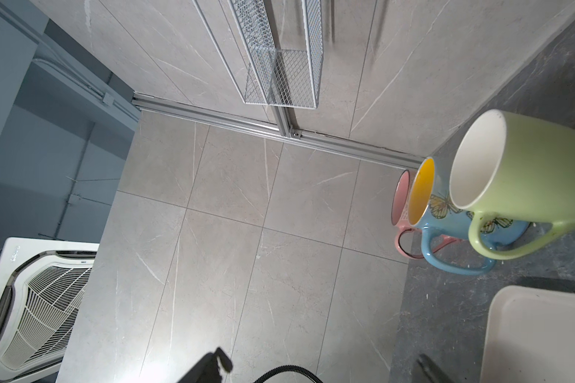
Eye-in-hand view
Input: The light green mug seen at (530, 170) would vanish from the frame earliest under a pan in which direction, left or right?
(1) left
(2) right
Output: 1
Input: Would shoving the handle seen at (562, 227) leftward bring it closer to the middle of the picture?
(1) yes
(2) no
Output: 1
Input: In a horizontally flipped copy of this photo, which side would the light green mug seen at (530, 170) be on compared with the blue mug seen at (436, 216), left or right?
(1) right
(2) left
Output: 2
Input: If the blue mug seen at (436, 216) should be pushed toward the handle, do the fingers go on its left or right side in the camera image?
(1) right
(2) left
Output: 2
